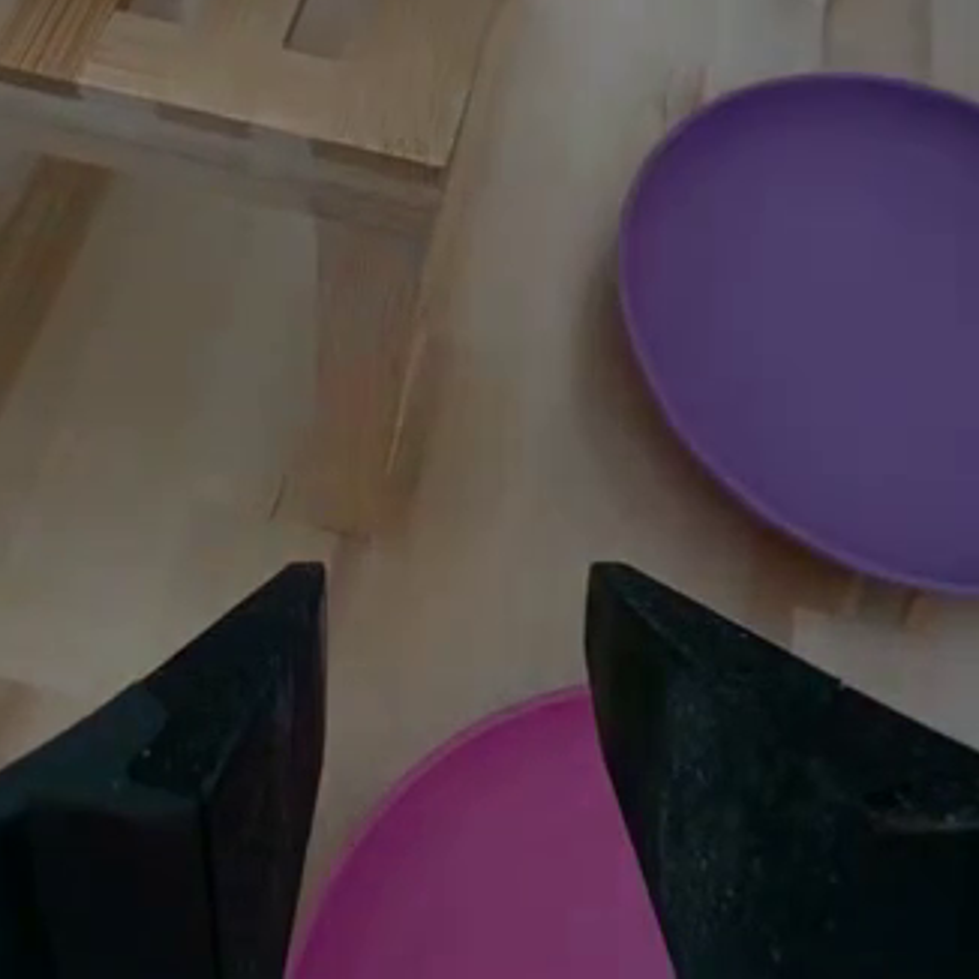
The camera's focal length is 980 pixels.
1. How far the fingers are from the purple plate located at [923, 343]? Roughly is fine.
12 inches
2. vertical offset of the pink plate located at [487, 887] from the tool axis in the gripper's own frame? Roughly is fine.
down by 6 inches
3. Is the target, the pink plate located at [487, 887], left or right of where the fingers are?
right
4. Still short of the pink plate located at [487, 887] after the jaws advance 2 inches straight ahead? Write 1 for yes and 0 for no.
1
